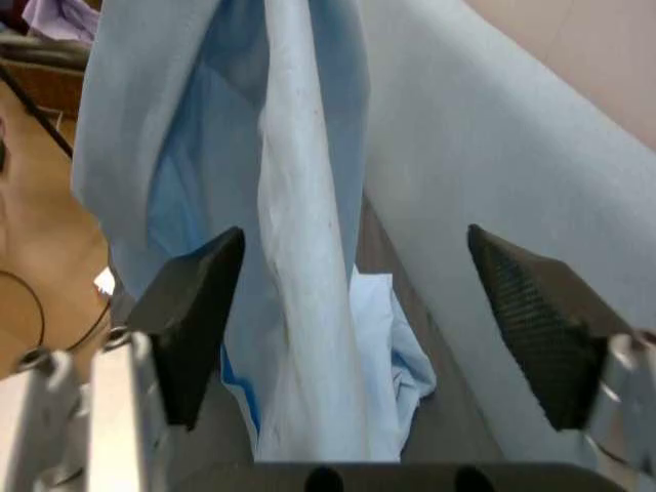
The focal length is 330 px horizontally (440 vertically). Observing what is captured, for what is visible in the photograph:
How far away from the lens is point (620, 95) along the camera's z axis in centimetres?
49.5

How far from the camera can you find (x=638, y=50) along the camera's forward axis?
1.547 feet

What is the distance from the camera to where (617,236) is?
1.367 feet

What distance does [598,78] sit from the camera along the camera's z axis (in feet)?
1.700

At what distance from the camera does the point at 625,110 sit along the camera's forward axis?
0.492 meters

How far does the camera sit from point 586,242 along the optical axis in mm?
442

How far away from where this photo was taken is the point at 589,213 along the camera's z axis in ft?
1.446

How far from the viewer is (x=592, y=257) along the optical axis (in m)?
0.435

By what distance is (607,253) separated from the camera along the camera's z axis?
1.388 feet

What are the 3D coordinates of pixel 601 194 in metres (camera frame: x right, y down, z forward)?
(0.367, -0.054, 0.437)

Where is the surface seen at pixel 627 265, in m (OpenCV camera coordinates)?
(0.375, 0.016, 0.407)
